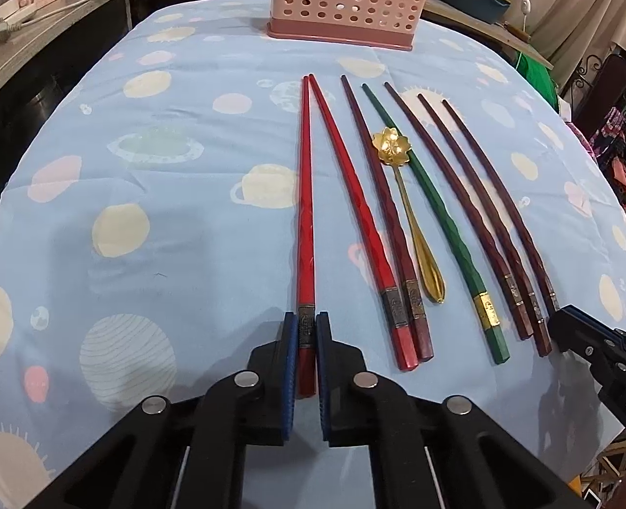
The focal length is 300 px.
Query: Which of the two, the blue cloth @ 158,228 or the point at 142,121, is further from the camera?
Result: The point at 142,121
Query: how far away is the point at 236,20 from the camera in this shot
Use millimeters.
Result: About 300 mm
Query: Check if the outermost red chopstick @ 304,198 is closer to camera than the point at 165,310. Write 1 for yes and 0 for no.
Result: 0
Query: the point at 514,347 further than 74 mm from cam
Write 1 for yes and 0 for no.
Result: 1
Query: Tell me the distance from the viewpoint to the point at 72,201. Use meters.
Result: About 0.140 m
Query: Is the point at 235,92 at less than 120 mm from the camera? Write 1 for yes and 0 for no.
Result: 0
